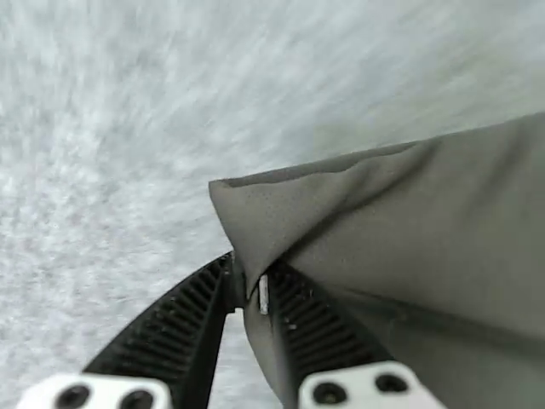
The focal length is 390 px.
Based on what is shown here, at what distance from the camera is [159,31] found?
0.177m

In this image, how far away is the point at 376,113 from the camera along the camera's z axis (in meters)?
0.179

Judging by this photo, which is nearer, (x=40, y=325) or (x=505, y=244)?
(x=505, y=244)

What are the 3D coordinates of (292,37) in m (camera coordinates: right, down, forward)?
(0.013, -0.074, 0.177)

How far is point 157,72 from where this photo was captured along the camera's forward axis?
18.2 cm

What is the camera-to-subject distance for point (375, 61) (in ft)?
0.567

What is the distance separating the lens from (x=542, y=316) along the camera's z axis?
141mm

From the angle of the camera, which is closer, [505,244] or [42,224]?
[505,244]

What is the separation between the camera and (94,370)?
7.9cm

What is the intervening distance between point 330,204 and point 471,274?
60mm

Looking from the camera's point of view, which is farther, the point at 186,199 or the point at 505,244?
the point at 186,199

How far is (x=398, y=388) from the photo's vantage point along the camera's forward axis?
0.244ft

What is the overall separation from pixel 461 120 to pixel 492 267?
0.070m

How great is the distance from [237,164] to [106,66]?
0.076 meters

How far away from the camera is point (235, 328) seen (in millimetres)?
193

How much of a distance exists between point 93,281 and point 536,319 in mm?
195

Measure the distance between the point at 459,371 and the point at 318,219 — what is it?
8.0cm

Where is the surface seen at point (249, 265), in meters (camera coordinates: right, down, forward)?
(-0.004, 0.022, 0.130)

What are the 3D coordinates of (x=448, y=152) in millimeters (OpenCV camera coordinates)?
(69, -17, 144)

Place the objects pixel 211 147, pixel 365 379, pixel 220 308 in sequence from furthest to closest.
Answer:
pixel 211 147
pixel 220 308
pixel 365 379

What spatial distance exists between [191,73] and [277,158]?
0.056 meters

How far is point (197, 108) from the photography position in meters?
0.184

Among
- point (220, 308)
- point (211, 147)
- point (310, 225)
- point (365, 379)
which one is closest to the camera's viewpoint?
point (365, 379)
